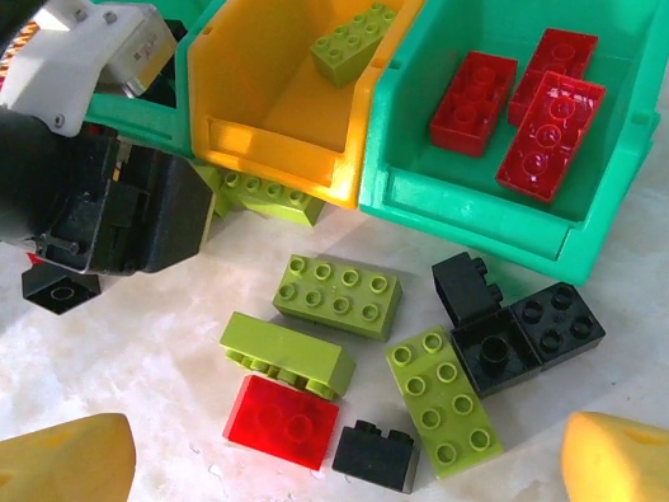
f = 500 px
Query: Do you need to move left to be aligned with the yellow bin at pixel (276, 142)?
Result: Yes
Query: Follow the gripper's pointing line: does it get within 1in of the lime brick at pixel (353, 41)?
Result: No
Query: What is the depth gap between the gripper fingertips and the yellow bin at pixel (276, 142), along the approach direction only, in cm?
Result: 21.8cm
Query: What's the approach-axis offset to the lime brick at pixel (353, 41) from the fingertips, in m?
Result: 0.306m
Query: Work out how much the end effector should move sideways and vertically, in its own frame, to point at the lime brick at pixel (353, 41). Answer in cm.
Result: 0.6cm to the right, 5.2cm up
